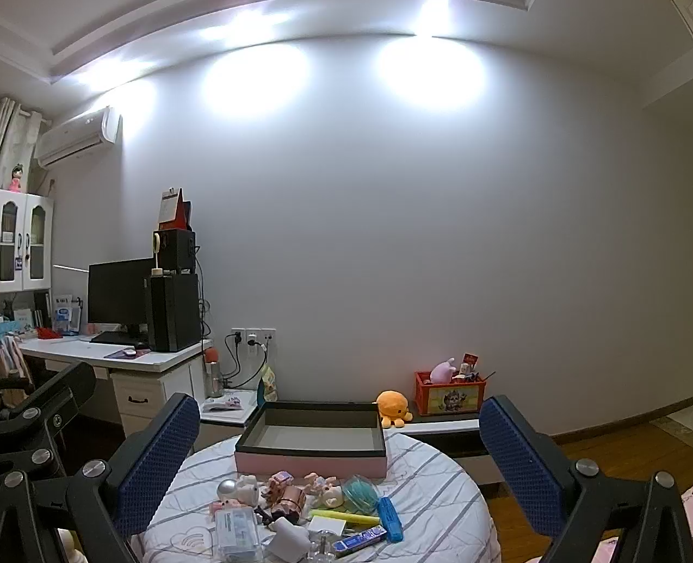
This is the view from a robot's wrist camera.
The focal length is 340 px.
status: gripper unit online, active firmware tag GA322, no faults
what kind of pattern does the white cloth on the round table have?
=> grey stripes
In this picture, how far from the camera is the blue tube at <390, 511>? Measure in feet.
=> 1.4ft
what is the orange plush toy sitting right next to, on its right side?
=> it's next to a red basket with some toys in it.
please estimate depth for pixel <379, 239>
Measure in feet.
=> 5.6ft
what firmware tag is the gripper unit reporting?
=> the gripper unit is reporting firmware tag GA322.
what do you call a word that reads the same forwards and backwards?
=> a word like that is called a palindrome.
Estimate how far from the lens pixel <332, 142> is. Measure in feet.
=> 5.6ft
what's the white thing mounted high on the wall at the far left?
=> an air conditioner
